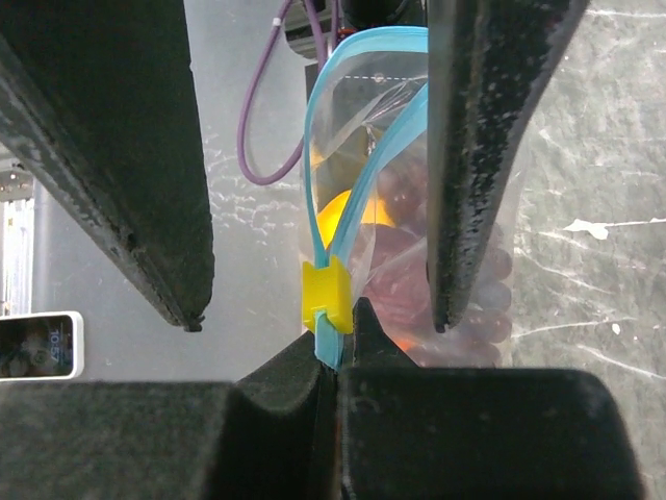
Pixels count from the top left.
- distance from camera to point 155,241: 8 centimetres
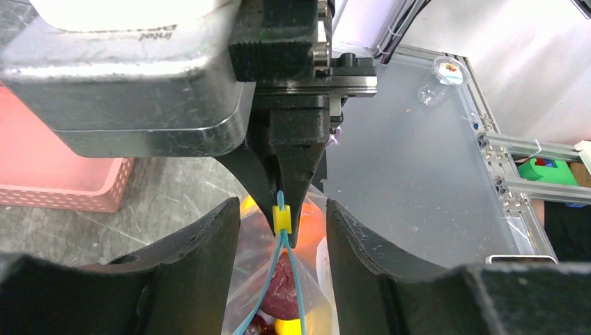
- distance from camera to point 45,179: 44 centimetres
